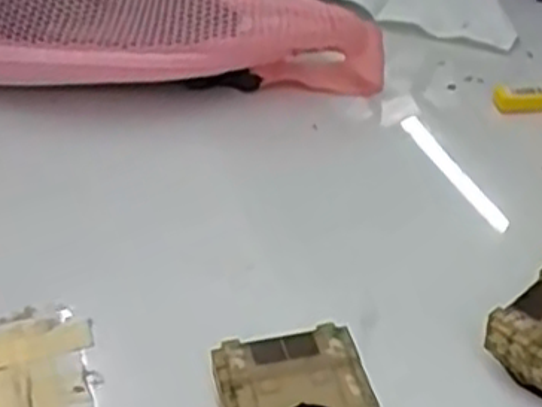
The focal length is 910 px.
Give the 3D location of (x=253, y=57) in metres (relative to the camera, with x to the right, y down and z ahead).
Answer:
(-0.010, -0.081, 0.508)

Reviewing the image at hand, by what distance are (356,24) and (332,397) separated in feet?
0.870

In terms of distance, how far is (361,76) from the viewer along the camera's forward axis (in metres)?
0.513

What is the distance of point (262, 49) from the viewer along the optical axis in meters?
0.506

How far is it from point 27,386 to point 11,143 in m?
0.206

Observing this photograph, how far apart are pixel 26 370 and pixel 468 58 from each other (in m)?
0.327

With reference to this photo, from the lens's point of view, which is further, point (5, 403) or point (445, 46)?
point (445, 46)

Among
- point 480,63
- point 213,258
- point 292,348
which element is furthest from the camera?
point 480,63

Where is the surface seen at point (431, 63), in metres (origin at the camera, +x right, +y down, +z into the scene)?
(0.096, -0.084, 0.549)

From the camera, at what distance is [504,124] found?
1.647 ft

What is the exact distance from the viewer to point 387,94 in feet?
1.681

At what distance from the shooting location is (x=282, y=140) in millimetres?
500

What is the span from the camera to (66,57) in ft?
1.583

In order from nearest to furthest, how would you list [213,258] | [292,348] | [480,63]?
[292,348] → [213,258] → [480,63]

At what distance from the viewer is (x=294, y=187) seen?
0.490 meters

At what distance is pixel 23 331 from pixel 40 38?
204 mm

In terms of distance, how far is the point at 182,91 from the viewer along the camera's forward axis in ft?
1.668

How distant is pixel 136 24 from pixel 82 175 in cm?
8.9

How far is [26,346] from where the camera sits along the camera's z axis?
0.362 metres

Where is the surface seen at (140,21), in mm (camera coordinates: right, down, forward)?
(-72, -100, 505)

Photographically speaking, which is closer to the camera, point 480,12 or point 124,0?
point 124,0

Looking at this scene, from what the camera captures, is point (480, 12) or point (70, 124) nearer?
point (70, 124)

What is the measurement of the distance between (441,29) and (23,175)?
0.875ft
